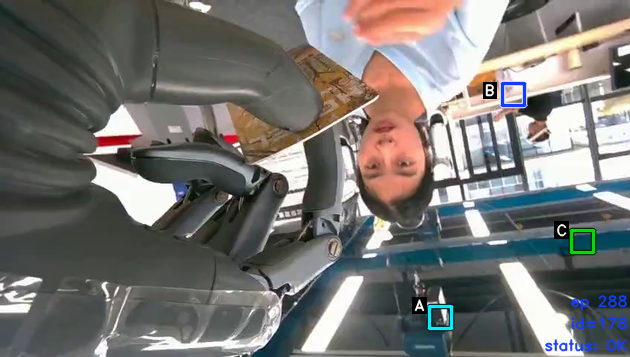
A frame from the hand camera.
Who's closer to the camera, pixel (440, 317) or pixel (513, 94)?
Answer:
pixel (440, 317)
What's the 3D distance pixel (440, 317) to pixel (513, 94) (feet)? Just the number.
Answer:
6.0
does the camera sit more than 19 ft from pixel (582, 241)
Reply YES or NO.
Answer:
NO
